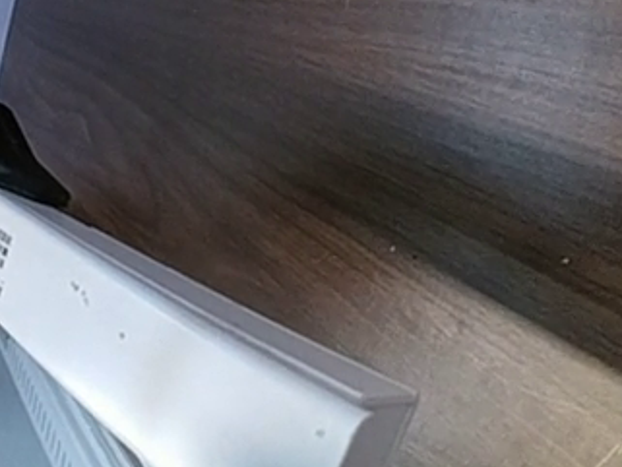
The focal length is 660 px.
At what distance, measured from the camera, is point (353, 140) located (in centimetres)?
21.3

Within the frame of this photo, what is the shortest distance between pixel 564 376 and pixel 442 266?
48mm

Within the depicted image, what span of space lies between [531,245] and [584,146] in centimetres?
2.8

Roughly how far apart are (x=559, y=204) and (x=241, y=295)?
13.7 cm

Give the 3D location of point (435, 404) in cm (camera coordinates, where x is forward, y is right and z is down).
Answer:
(18.1, 3.6, 4.8)

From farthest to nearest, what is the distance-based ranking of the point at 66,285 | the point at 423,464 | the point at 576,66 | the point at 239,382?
1. the point at 423,464
2. the point at 576,66
3. the point at 66,285
4. the point at 239,382

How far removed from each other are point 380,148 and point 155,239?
15.0 cm

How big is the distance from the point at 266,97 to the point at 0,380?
412mm

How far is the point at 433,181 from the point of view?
0.19 meters

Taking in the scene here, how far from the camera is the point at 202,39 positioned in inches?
11.50

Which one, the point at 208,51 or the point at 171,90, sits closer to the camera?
the point at 208,51

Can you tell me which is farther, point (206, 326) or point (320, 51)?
point (320, 51)

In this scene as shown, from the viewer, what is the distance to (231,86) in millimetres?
271

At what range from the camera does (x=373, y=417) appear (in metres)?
0.09

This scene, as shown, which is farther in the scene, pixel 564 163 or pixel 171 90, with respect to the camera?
pixel 171 90

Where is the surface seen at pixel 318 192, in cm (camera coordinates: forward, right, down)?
(22.4, 0.3, -1.4)

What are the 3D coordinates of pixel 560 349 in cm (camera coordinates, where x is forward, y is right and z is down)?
(15.3, 6.1, 2.9)

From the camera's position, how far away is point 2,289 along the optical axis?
0.478 ft

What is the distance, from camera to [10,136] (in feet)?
0.68

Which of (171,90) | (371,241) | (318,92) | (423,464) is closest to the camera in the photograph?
(423,464)

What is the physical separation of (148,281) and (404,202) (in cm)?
9.6

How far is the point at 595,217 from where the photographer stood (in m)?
0.15

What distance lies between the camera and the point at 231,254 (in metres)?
0.26
